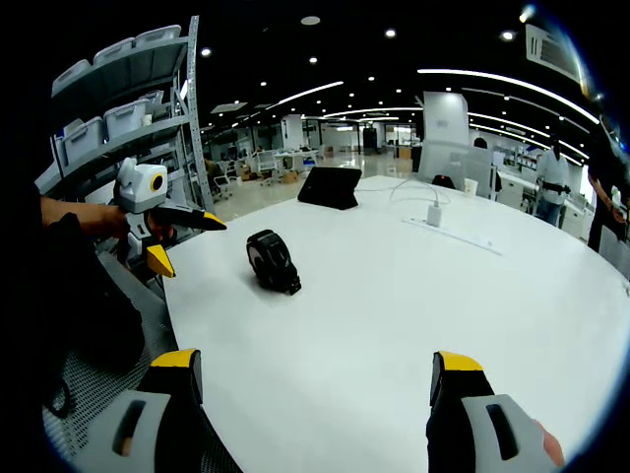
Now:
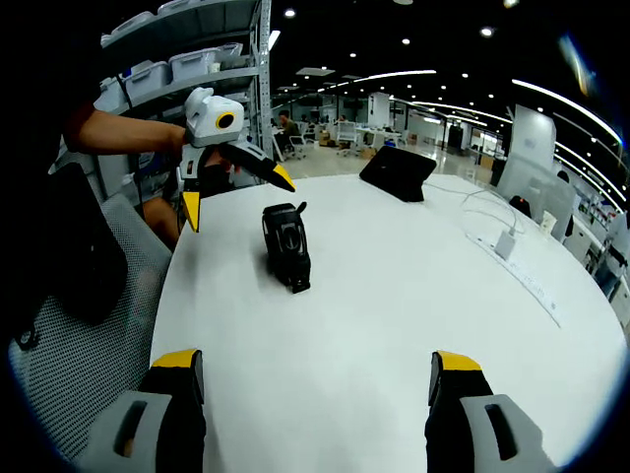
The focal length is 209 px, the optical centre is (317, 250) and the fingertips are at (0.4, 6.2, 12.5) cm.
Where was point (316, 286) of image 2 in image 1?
[305, 286]
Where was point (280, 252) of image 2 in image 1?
[273, 266]
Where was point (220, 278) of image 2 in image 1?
[219, 304]
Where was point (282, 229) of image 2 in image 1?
[271, 247]
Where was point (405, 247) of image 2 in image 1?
[356, 243]
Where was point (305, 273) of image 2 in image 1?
[295, 277]
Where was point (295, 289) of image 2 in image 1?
[292, 291]
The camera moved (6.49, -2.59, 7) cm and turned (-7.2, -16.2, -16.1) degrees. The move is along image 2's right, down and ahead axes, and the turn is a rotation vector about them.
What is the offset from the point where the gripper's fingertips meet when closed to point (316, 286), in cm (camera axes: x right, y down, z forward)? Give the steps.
In image 1: (305, 286)
Lens distortion: small
Corrected for the turn = (305, 286) rotated by (7.2, 16.2, 16.1) degrees = (358, 264)
Parallax in x = 358 - 316 = 42 px
Pixels from centre = 358 - 317 = 41 px
Depth = (focal length * move right - pixels from centre * move ahead) / parallax = (209 * 6.49 - 41 * 7) / 42 = (1356.41 - 287) / 42 = 1069.41 / 42 = 25.5 cm
Right of the camera = (x - centre x) * depth / focal length = (316 - 317) * 25.5 / 209 = -0.1 cm
Down from the camera = (y - centre y) * depth / focal length = (286 - 250) * 25.5 / 209 = 4.4 cm
Offset = (right, down, depth) - fingertips = (-0.1, 4.4, 25.5) - (0.4, 6.2, 12.5) = (-0.5, -1.8, 13.0) cm
Between the fingers? no
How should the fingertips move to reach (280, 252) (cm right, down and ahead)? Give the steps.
In image 1: (273, 266)
Lens distortion: small
Corrected for the turn = (273, 266) rotated by (7.2, 16.2, 16.1) degrees = (333, 235)
Parallax in x = 333 - 280 = 53 px
Pixels from centre = 333 - 317 = 16 px
Depth = (focal length * move right - pixels from centre * move ahead) / parallax = (209 * 6.49 - 16 * 7) / 53 = (1356.41 - 112) / 53 = 1244.41 / 53 = 23.5 cm
Right of the camera = (x - centre x) * depth / focal length = (280 - 317) * 23.5 / 209 = -4.2 cm
Down from the camera = (y - centre y) * depth / focal length = (252 - 250) * 23.5 / 209 = 0.2 cm
Offset = (right, down, depth) - fingertips = (-4.2, 0.2, 23.5) - (0.4, 6.2, 12.5) = (-4.6, -6.0, 11.0) cm
Between the fingers? no
